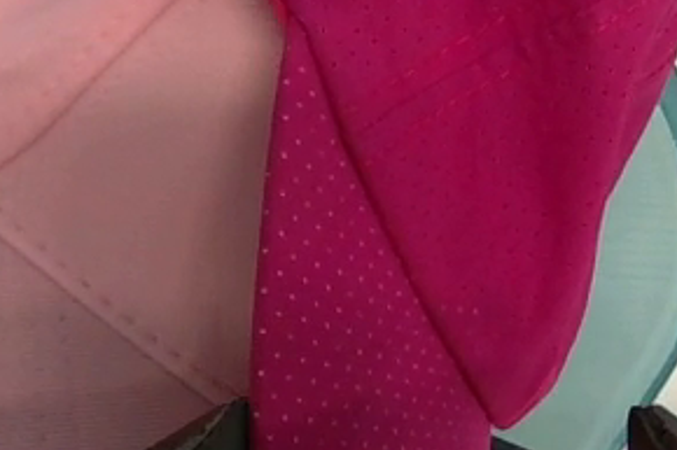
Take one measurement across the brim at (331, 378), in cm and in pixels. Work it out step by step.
True span ≈ 3.8 cm
Edge pixels: (253, 378), (461, 378)
Span in pixels = 461 − 253 = 208 px
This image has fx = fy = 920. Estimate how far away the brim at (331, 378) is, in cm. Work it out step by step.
Distance from the camera = focal length × true span / span in pixels = 920 × 3.8 / 208 = 16.8 cm
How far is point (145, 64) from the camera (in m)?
0.16
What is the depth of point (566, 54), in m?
0.17
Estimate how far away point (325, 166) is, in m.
0.16
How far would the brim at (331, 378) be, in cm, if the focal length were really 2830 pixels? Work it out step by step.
Distance from the camera = focal length × true span / span in pixels = 2830 × 3.8 / 208 = 51.7 cm
